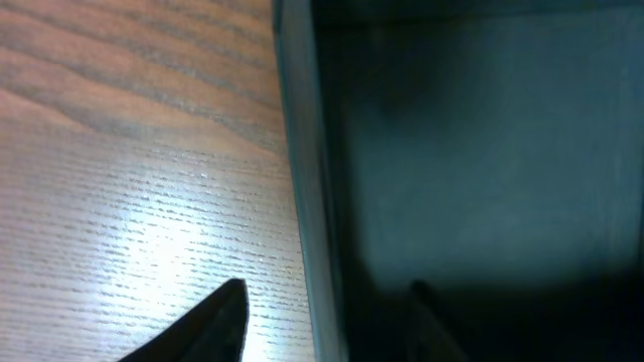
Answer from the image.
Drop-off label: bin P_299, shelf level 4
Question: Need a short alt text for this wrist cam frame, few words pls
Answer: Dark open container on wood-grain surface

Question: Checking: how far is point (x=535, y=71) from my camera right now? A rough figure will do.
Answer: ~16 cm.

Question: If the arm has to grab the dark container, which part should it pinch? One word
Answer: Rim

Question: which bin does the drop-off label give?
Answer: The label gives bin P_299.

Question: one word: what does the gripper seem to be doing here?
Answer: Reaching

